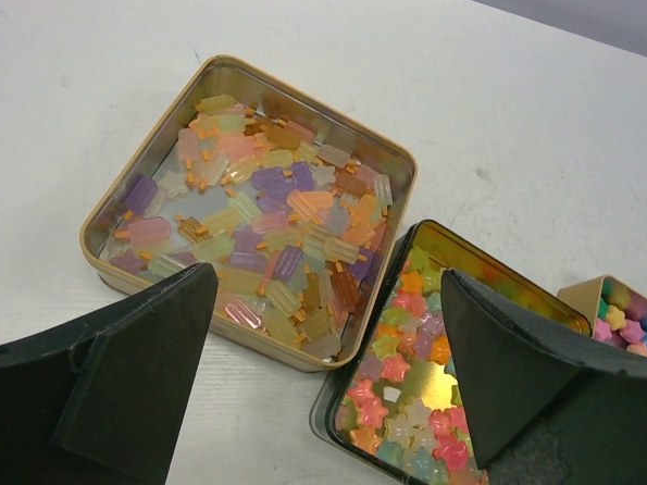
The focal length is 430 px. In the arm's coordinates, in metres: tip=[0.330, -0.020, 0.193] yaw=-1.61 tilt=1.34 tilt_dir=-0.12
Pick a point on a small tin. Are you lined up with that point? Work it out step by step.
Small tin: at (224, 74)
Going straight down, the gripper lands at: (261, 347)
Offset right in the picture ≈ -0.051 m
Offset up in the picture ≈ 0.208 m
Picture right, in the arm's axes = (cos(yaw), sin(yaw)) = (cos(-1.61), sin(-1.61)) = (-0.039, -0.999)
Picture up, in the arm's axes = (-sin(yaw), cos(yaw)) = (0.999, -0.039)
Move = offset right × picture right + offset up × picture up = -0.051 × (-0.039, -0.999) + 0.208 × (0.999, -0.039) = (0.210, 0.043) m
New position = tip + move = (0.330, -0.020) + (0.210, 0.043) = (0.540, 0.023) m
Length of the move = √(0.210² + 0.043²) = 0.214 m
Lined up (within 0.02 m)? 0.214 ≥ 0.02, so no
